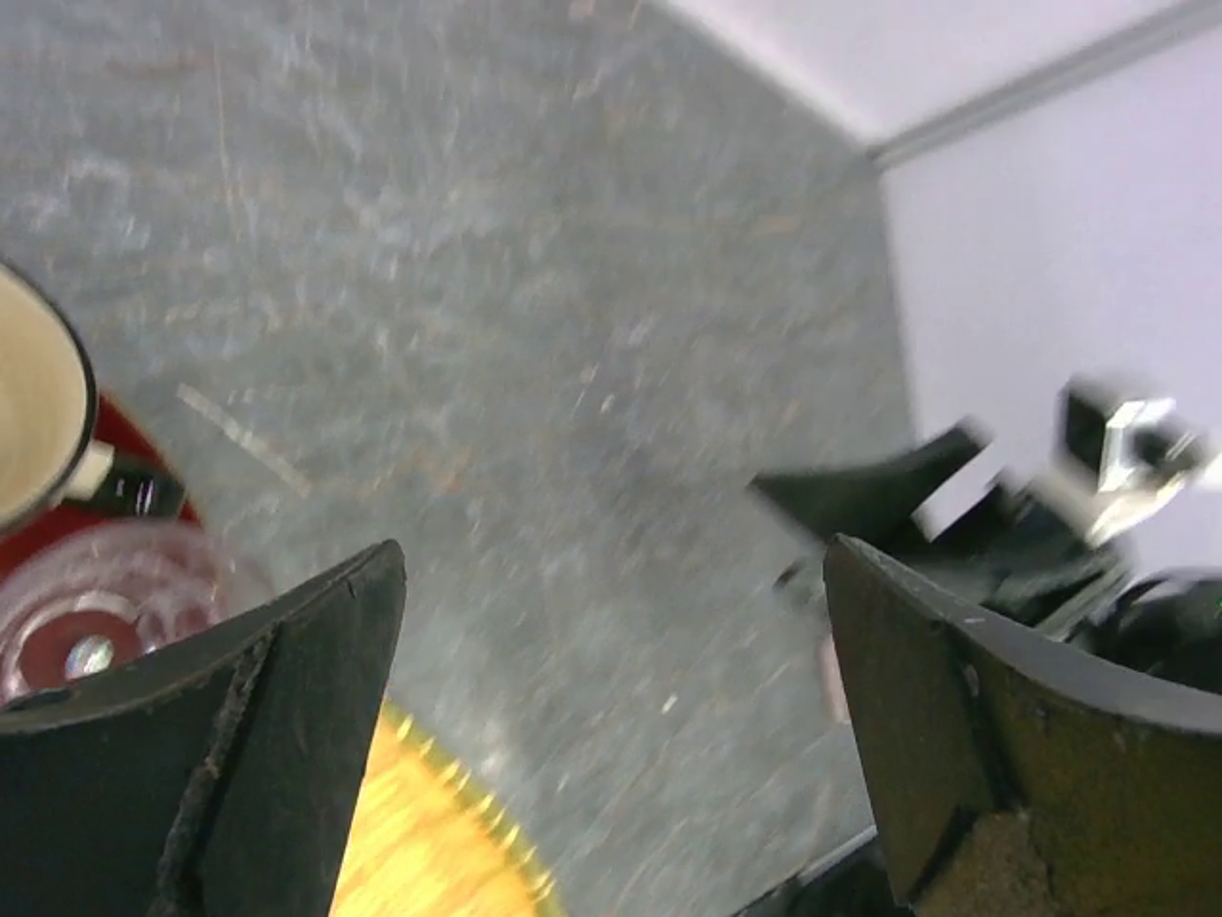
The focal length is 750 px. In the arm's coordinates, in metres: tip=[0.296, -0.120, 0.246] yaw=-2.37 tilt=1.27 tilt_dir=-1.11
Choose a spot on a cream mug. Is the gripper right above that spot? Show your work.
Cream mug: at (52, 459)
Going straight down, the gripper lands at: (229, 611)
Offset right in the picture ≈ -0.078 m
Offset up in the picture ≈ 0.034 m
Picture right, in the arm's axes = (cos(yaw), sin(yaw)) = (cos(-2.37), sin(-2.37)) = (-0.717, -0.697)
Picture up, in the arm's axes = (-sin(yaw), cos(yaw)) = (0.697, -0.717)
Move = offset right * picture right + offset up * picture up = -0.078 * (-0.717, -0.697) + 0.034 * (0.697, -0.717) = (0.080, 0.030) m
New position = tip + move = (0.296, -0.120) + (0.080, 0.030) = (0.376, -0.090) m
Length of the move = sqrt(0.080^2 + 0.030^2) = 0.085 m
Lined up (within 0.02 m)? 0.085 >= 0.02, so no
